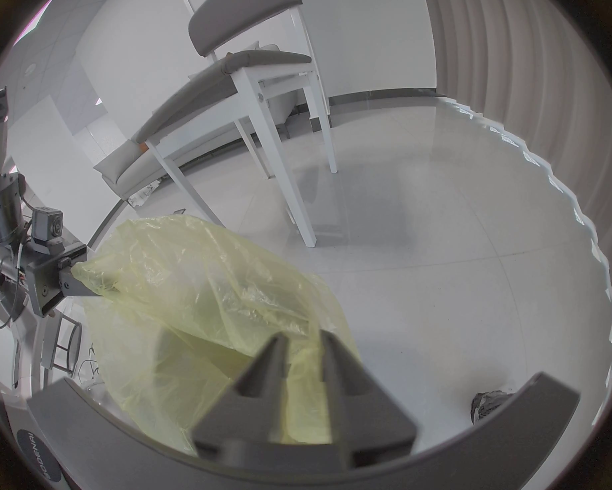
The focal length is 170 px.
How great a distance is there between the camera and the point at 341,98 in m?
1.38

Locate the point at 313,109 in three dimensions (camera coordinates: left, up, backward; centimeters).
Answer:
(-5.6, 88.8, -95.2)

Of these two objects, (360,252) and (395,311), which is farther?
(360,252)

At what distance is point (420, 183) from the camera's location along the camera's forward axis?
0.52 meters

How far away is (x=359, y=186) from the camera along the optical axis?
0.59m

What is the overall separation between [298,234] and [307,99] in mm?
961

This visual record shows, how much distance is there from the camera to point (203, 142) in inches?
42.56

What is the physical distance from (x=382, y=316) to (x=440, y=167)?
62.2 centimetres

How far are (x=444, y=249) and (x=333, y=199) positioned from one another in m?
0.37

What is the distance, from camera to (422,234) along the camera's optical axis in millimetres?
411

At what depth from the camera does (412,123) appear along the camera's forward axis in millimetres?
826

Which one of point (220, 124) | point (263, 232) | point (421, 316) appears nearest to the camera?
point (220, 124)

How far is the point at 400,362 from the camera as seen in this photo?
26.7 centimetres

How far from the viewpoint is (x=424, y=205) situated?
0.46m

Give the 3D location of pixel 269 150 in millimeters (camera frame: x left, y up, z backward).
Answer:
(63, 163, -271)

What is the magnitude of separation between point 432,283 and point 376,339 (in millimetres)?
180

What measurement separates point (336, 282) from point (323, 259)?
0.245ft

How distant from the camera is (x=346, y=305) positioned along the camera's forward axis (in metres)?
0.37

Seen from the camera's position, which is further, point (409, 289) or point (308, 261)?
point (308, 261)

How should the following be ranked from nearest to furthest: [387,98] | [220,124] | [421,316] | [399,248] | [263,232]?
[220,124], [421,316], [399,248], [263,232], [387,98]

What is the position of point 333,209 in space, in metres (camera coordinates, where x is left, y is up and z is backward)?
(-0.092, 0.115, -0.553)

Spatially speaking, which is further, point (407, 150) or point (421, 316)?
point (407, 150)

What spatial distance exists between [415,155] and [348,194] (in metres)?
0.39
